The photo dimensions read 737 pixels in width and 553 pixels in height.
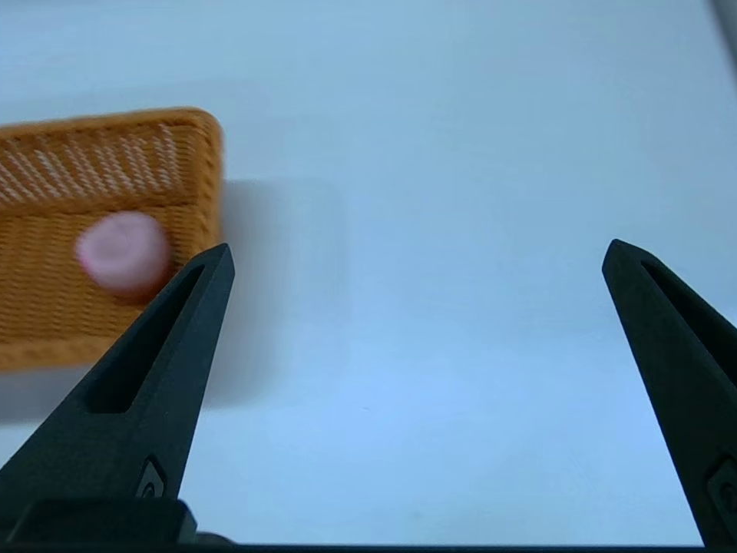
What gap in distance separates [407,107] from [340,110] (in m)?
0.065

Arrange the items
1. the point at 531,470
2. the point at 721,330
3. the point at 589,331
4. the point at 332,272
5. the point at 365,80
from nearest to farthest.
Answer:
the point at 721,330 < the point at 531,470 < the point at 589,331 < the point at 332,272 < the point at 365,80

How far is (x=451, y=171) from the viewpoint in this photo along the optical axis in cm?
44.2

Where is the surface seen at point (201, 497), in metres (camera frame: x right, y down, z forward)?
(-0.119, 0.157, 0.352)

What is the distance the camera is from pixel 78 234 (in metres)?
0.452

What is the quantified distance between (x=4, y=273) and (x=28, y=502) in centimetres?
47.3

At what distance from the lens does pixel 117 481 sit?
68 millimetres

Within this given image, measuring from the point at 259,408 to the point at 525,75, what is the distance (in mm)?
391

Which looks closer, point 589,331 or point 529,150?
point 589,331

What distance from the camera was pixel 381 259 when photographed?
41.3 cm

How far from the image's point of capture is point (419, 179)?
0.443 metres

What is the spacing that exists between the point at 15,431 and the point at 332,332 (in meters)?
0.262

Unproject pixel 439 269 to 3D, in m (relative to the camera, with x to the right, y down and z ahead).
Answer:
(0.058, -0.006, 0.404)

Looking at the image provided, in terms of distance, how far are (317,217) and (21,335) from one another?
0.267m

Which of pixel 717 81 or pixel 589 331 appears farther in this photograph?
pixel 717 81

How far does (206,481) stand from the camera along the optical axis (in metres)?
0.356

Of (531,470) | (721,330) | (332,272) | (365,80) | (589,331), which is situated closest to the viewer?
(721,330)

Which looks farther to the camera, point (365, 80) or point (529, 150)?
point (365, 80)

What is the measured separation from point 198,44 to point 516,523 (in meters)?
0.556

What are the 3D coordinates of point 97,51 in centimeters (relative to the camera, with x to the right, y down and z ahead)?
(-30.9, -25.6, 56.4)

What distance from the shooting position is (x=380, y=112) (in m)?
0.480

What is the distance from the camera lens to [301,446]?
358mm

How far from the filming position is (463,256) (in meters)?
0.406
